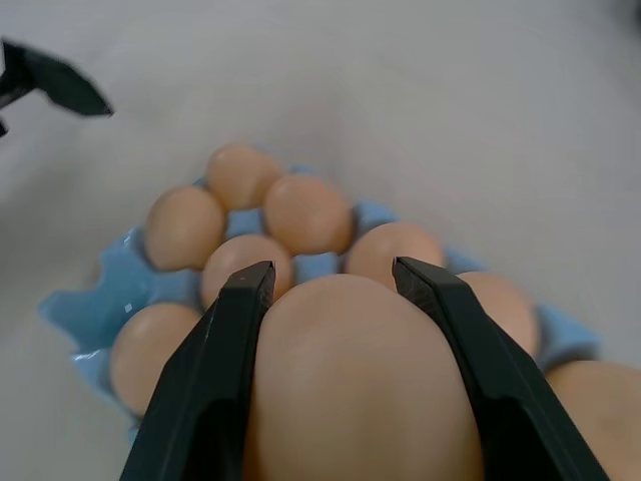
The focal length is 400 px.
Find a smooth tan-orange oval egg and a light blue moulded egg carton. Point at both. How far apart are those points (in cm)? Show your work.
Smooth tan-orange oval egg: at (359, 400), depth ≈ 6.1 cm
Light blue moulded egg carton: at (127, 273), depth ≈ 18.6 cm
Offset in the image plane ≈ 9.6 cm
Depth offset = 18.6 − 6.1 = 12.5 cm
Distance = √(offset in the image plane² + depth offset²) = √(9.6² + 12.5²) = 15.8 cm
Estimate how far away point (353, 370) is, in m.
0.06
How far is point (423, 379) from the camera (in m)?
0.06
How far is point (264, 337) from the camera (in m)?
0.07
